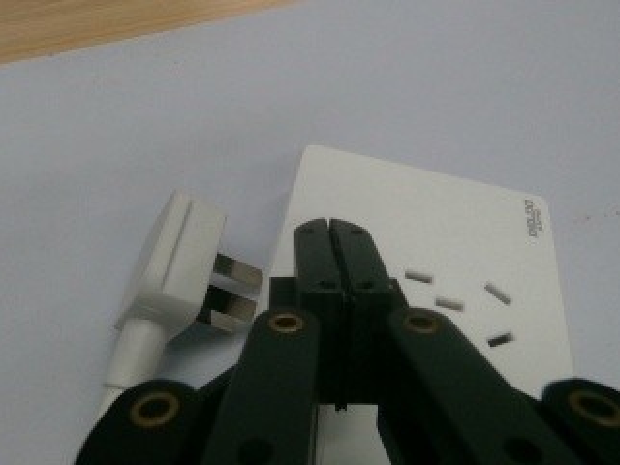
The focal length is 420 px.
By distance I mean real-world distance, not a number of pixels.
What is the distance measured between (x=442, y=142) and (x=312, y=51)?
3.13 inches

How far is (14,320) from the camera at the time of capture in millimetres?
124

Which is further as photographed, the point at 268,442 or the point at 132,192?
the point at 132,192

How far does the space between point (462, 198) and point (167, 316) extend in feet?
0.322

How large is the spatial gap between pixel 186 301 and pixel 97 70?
139 mm

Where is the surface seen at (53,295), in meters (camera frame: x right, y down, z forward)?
(-0.082, 0.020, 0.129)

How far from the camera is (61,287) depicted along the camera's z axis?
13.1 centimetres

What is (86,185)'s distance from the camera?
15.2 cm

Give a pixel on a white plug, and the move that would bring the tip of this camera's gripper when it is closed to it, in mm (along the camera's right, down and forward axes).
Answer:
[175, 260], offset (-37, 0, -9)

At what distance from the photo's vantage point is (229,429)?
4.8 centimetres

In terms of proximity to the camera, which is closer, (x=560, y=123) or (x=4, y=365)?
(x=4, y=365)

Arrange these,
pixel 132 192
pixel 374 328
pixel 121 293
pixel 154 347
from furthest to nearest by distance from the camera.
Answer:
1. pixel 132 192
2. pixel 121 293
3. pixel 154 347
4. pixel 374 328

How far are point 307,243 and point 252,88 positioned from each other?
121 millimetres

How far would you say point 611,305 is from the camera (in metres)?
0.156

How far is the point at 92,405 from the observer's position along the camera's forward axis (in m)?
0.115

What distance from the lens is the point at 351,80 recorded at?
0.203 metres

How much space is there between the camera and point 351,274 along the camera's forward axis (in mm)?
83

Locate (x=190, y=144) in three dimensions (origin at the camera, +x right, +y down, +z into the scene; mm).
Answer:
(-49, -36, 170)
